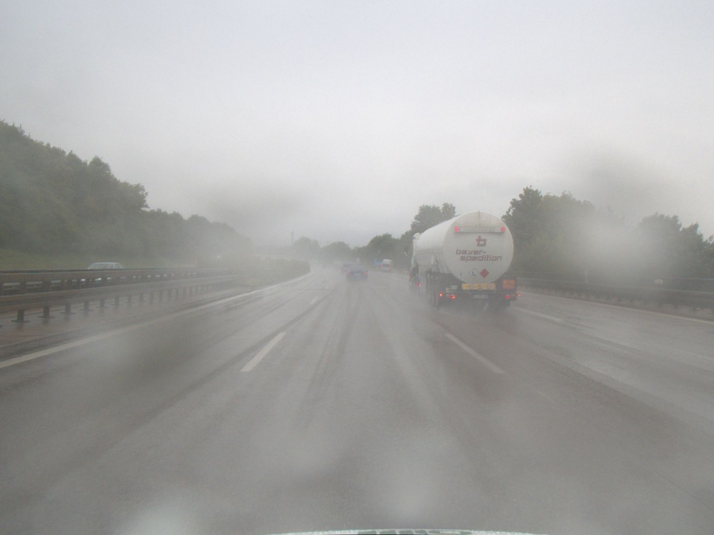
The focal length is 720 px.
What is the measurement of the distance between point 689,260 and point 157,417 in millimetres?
54563

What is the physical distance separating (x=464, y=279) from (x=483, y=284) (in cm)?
63

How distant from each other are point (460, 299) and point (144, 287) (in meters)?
11.1

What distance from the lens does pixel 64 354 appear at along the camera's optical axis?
13.0 metres

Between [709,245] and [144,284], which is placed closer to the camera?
[144,284]

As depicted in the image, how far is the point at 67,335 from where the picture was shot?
51.9 ft

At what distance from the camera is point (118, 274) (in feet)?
92.8

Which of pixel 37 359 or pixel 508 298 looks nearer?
pixel 37 359

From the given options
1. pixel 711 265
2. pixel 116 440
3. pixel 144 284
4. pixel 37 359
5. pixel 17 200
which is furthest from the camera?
pixel 17 200

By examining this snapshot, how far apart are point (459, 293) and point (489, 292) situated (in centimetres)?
97

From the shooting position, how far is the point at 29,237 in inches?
3089

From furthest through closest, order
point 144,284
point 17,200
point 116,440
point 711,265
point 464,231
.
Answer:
point 17,200 → point 711,265 → point 144,284 → point 464,231 → point 116,440

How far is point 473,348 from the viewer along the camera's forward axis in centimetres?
2313

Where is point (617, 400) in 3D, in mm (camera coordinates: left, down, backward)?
(-3126, 1522, -8556)

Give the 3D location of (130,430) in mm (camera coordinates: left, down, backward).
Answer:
(2196, 1507, -7066)

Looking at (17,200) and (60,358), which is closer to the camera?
(60,358)

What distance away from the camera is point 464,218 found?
22960 millimetres

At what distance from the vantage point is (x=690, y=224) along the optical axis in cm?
6625

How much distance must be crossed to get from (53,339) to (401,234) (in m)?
11.5

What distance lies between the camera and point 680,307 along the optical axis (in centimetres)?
2483

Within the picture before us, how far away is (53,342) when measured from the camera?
574 inches

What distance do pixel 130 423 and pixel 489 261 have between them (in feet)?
56.5

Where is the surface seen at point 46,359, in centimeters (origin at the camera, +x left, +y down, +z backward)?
(528, 149, -1243)
